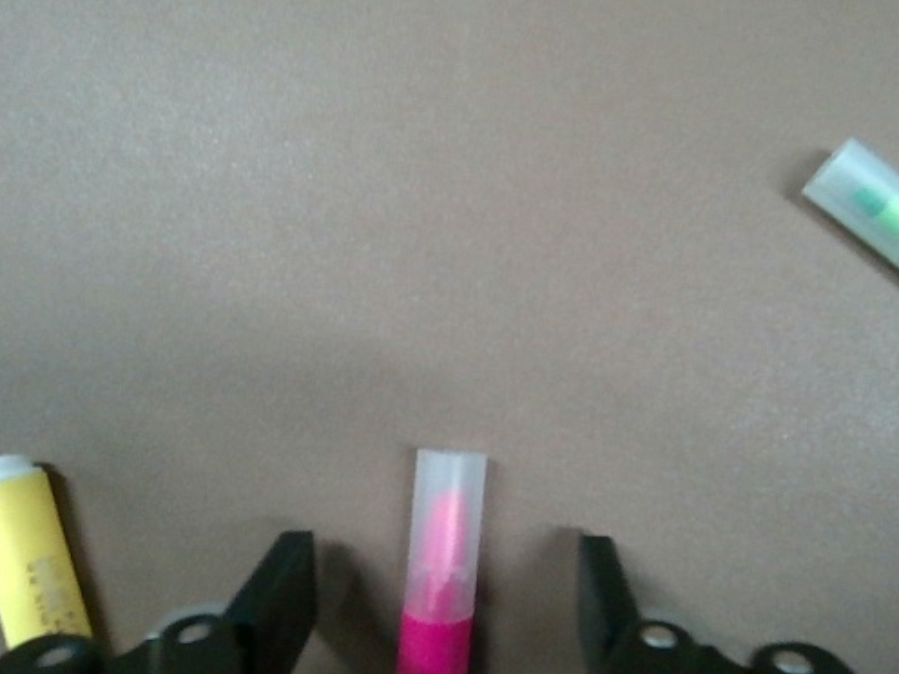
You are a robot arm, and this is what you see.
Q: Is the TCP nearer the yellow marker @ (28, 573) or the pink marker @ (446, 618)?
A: The answer is the pink marker.
